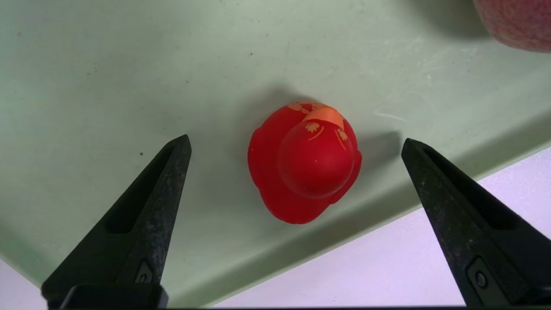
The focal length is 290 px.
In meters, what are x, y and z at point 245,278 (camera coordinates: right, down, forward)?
(-0.016, 0.068, 0.155)

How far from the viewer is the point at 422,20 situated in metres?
0.111

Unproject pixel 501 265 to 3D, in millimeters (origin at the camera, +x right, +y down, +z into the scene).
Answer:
(54, 27, 68)

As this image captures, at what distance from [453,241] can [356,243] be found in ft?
0.225

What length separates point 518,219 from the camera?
7.6 centimetres

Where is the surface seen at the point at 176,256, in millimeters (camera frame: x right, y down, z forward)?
(-53, 55, 152)

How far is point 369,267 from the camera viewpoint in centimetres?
15.9

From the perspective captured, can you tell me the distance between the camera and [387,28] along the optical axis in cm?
11.2

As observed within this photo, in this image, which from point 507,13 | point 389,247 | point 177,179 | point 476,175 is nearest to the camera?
point 507,13

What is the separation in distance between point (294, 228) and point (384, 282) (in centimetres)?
6.6

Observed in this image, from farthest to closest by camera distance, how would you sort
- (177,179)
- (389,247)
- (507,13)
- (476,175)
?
1. (389,247)
2. (476,175)
3. (177,179)
4. (507,13)

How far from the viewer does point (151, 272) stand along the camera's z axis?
0.264 ft

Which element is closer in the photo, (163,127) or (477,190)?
(477,190)

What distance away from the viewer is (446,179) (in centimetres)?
9.3

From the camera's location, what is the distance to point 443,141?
0.130 meters

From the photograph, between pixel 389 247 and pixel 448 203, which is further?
pixel 389 247

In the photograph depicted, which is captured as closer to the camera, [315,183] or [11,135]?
[315,183]

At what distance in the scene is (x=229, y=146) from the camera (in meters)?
0.129

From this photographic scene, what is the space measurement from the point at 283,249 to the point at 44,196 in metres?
0.122

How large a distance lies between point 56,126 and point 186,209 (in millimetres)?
68

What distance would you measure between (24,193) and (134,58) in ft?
0.295

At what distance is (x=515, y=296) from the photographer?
0.064m

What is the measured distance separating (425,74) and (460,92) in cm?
1.9
